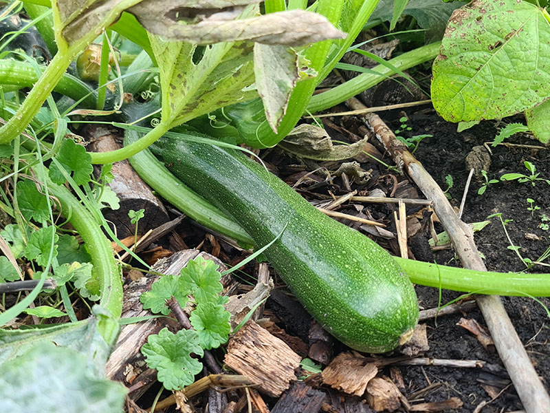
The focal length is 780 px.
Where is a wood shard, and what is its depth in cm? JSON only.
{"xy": [262, 358], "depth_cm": 55.4}
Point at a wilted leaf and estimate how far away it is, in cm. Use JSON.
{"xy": [317, 144], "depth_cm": 69.5}
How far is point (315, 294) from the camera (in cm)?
58.1
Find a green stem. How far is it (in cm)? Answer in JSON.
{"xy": [93, 248], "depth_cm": 57.9}
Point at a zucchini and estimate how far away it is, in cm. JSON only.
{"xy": [304, 247], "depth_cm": 59.9}
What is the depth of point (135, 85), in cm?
72.5
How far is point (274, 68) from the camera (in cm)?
46.9
